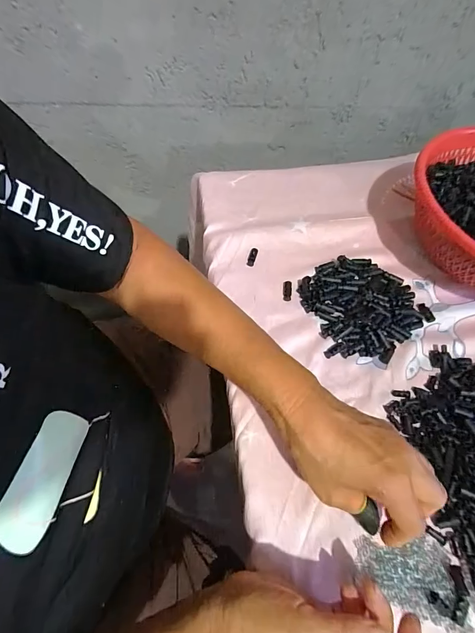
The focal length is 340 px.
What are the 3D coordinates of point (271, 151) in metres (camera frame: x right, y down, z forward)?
(0.078, -0.383, 0.783)

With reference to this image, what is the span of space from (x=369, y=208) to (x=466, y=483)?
366 mm

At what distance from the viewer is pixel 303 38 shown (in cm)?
59.6

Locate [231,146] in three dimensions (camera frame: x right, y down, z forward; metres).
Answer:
(-0.014, -0.386, 0.769)

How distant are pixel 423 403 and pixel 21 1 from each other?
0.792 meters

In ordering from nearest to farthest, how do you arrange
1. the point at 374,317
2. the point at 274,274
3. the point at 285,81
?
the point at 374,317, the point at 274,274, the point at 285,81

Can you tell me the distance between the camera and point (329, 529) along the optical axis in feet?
0.954

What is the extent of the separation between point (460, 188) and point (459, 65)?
1.555 ft

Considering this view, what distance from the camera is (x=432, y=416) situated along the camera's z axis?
0.333 meters

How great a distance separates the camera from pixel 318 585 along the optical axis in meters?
0.268

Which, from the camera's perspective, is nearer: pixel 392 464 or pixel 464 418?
pixel 392 464

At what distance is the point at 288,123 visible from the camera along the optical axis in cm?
73.6

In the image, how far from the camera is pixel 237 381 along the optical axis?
28.0 cm

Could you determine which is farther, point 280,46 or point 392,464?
point 280,46

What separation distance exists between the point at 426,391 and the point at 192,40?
66.7cm

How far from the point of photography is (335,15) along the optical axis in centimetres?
57.5

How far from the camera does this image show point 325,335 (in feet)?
1.253

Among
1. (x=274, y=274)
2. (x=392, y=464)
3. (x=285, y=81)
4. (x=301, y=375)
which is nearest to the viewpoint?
(x=392, y=464)

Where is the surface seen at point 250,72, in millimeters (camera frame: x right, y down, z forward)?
(25, -461, 639)

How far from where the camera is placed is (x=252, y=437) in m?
0.324

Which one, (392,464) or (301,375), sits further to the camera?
(301,375)

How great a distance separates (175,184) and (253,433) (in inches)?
26.77

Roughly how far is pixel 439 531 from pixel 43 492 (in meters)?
0.315
